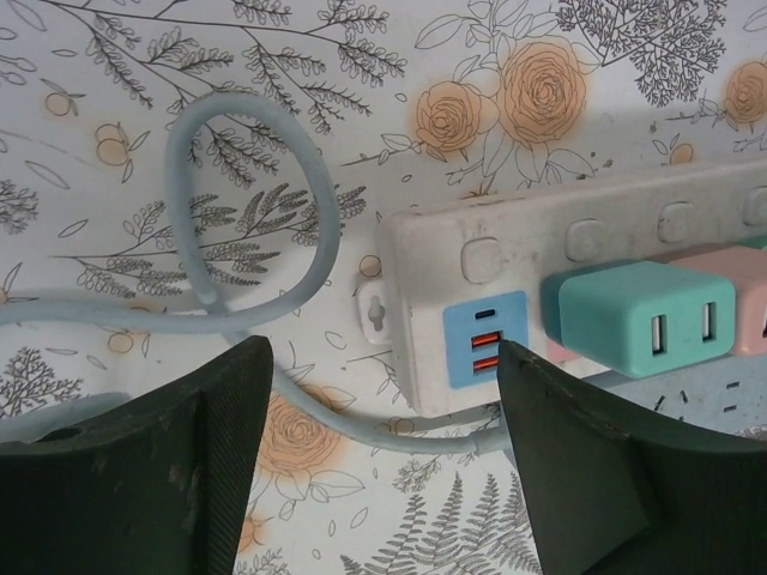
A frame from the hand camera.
**Determine which is closer to the fingertips between the teal charger at column 642, row 318 and the long white power strip at column 459, row 260.**
the long white power strip

